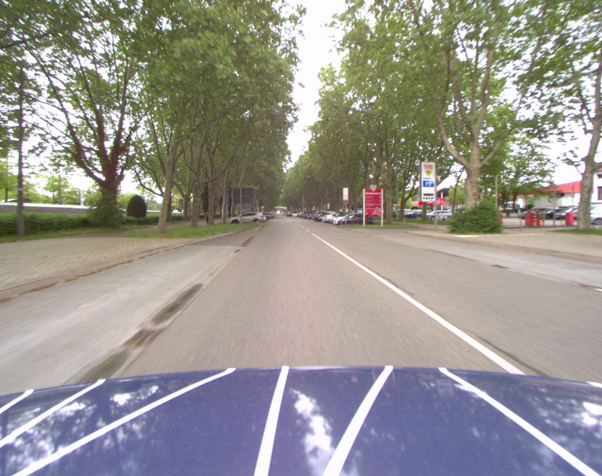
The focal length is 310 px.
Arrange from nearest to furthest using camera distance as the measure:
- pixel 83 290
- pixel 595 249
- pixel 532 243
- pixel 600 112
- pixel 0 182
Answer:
pixel 83 290, pixel 595 249, pixel 532 243, pixel 600 112, pixel 0 182

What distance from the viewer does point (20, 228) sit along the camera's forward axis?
15584mm

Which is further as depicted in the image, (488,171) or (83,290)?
(488,171)

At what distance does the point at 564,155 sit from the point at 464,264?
1559 cm

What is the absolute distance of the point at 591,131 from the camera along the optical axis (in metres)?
21.5

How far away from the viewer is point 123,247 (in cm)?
1244

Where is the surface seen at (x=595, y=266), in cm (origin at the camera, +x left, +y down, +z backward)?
(-866, 79, -965)

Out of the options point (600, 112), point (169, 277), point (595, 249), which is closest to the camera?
point (169, 277)

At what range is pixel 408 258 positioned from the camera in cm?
1101

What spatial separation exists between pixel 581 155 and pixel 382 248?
16287mm

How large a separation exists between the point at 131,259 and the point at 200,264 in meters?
2.27

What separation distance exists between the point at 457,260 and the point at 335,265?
4674 mm

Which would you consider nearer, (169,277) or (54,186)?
(169,277)

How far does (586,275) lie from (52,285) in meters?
12.9

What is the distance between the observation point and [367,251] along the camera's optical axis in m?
12.6

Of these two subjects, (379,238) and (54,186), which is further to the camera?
(54,186)

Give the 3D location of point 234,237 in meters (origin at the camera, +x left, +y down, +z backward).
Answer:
(4.47, -0.09, -20.29)

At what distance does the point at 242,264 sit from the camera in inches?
393

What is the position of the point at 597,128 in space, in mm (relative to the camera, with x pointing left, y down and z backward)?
(-17679, -6571, -18868)

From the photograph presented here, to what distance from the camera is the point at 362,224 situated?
3374 cm

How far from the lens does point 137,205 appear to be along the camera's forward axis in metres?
32.9

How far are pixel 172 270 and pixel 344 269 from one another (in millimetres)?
4943

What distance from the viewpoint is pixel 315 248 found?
1339 cm
